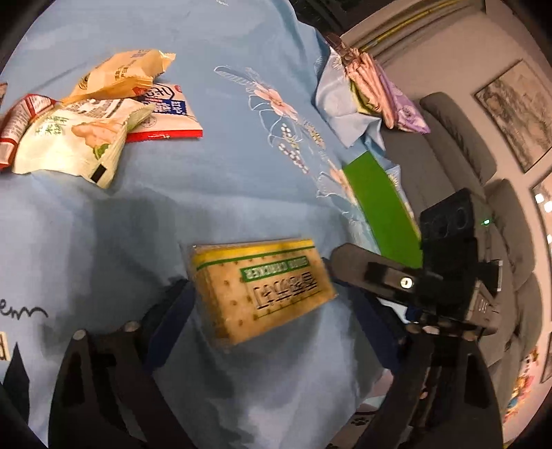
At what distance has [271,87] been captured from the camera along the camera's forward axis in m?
0.374

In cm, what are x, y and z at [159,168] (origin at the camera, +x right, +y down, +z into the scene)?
(-8.1, -4.0, 12.7)

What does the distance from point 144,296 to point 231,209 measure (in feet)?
0.295

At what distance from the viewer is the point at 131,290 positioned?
0.083 metres

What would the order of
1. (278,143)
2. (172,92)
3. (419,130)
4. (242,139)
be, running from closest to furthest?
(172,92), (242,139), (278,143), (419,130)

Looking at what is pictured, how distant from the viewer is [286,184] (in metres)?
0.226

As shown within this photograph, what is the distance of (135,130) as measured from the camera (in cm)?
11.5

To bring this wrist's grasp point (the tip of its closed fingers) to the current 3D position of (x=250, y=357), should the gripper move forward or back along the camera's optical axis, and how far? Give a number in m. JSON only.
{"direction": "back", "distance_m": 0.024}

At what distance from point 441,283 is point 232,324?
0.101 m

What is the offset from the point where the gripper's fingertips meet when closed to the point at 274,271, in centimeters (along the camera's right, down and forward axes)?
(-0.1, -0.7, 0.0)

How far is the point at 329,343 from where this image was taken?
15.3 cm

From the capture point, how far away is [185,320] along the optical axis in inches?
3.48

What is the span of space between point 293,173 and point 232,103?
0.415 feet

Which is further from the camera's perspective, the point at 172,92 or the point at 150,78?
the point at 172,92

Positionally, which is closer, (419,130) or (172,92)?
(172,92)

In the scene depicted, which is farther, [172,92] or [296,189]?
[296,189]

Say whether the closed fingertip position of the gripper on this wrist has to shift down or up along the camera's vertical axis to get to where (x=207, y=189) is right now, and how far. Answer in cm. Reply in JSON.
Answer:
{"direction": "up", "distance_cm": 6.2}

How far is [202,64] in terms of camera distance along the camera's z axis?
244 mm

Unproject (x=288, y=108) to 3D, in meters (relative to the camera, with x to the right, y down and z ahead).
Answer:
(0.025, -0.234, 0.372)

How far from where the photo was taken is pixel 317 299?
0.471ft

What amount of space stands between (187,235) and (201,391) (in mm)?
90

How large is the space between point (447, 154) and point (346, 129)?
596 millimetres

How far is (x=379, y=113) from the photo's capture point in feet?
2.119

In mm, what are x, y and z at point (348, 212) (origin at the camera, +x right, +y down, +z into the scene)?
(111, -22, 308)

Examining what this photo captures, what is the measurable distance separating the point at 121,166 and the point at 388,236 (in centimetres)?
36.1

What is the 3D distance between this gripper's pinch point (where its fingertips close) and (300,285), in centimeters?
2.0

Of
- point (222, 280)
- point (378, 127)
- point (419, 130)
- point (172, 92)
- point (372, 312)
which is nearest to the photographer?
point (372, 312)
